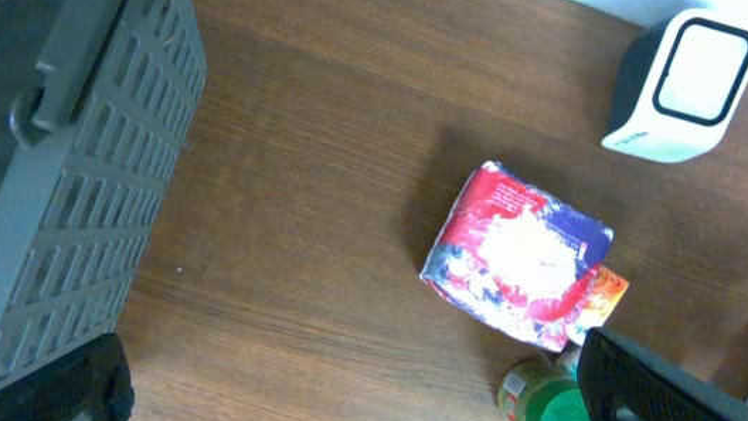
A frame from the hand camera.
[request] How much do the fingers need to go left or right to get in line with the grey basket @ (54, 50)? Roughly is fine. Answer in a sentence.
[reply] The left/right displacement of the grey basket @ (54, 50) relative to the tool tip is 12 centimetres left.
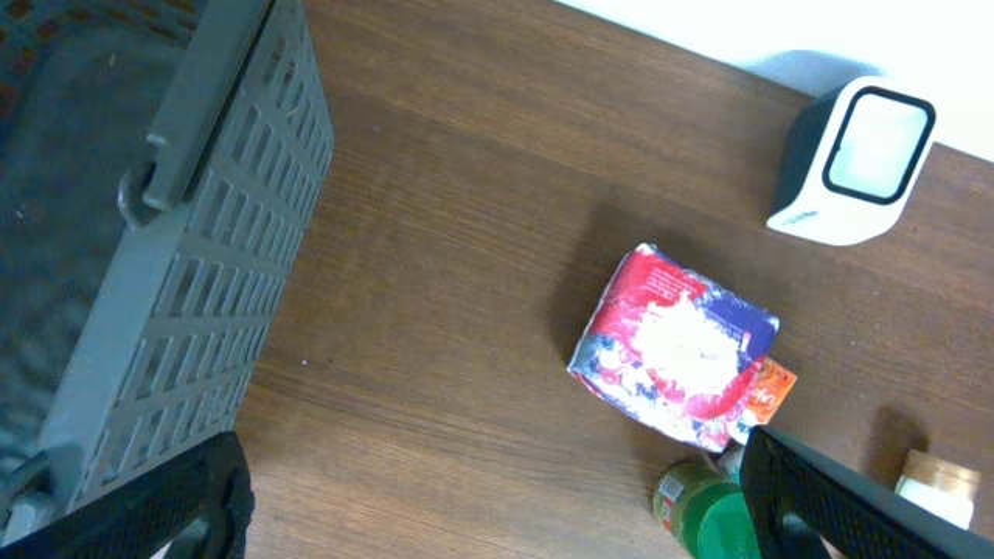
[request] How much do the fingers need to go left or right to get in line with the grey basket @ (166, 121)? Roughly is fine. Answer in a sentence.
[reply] The left/right displacement of the grey basket @ (166, 121) relative to the tool tip is 11 centimetres left.
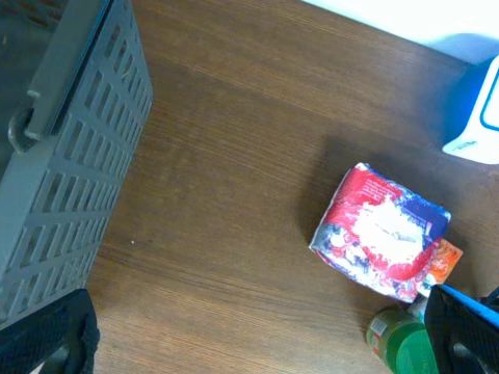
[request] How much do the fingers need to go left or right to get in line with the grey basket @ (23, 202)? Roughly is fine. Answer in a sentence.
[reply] The left/right displacement of the grey basket @ (23, 202) relative to the tool tip is 12 centimetres left.
